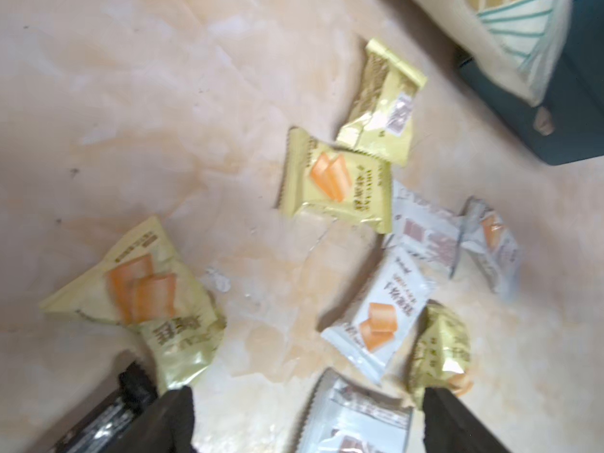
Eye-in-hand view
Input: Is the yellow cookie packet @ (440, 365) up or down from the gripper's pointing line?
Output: Move the gripper down.
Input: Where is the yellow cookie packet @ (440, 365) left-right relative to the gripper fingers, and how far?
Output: Estimate: 3.8 inches to the right.
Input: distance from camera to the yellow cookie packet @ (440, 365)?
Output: Maybe 9.1 inches.
